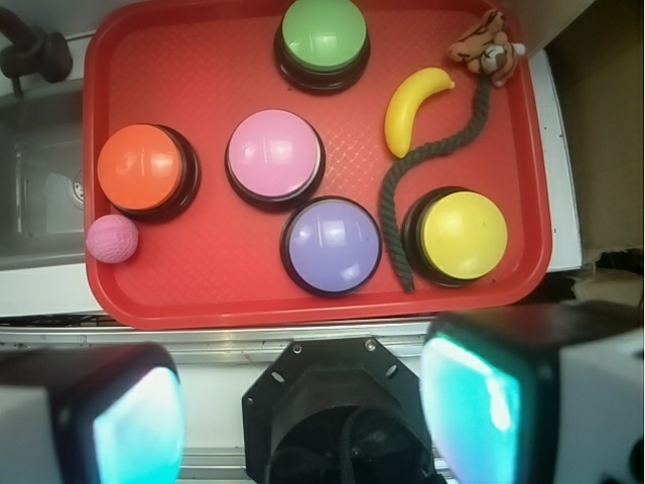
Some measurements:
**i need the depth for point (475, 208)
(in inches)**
Its depth is about 10.8 inches.

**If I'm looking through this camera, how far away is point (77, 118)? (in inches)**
13.1 inches or so.

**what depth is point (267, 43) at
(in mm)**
It's roughly 318 millimeters from the lens.

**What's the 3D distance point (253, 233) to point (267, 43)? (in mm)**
About 187 millimeters.

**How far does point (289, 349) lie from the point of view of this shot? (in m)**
Maybe 0.302 meters.

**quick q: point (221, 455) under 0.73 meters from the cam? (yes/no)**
Yes.

